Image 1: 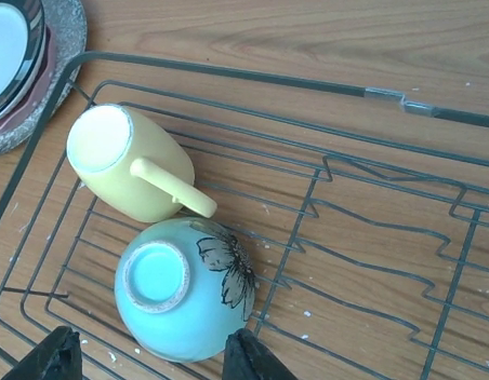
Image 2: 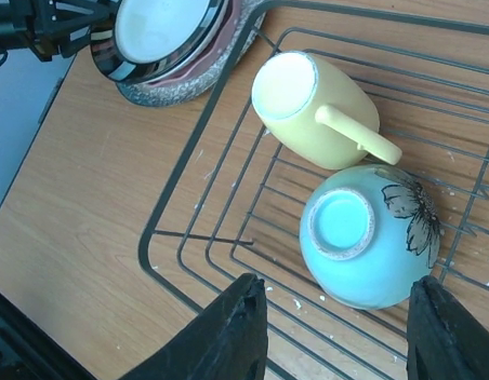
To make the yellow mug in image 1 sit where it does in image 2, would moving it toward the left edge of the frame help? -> no
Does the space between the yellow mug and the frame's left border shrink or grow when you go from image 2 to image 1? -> shrink
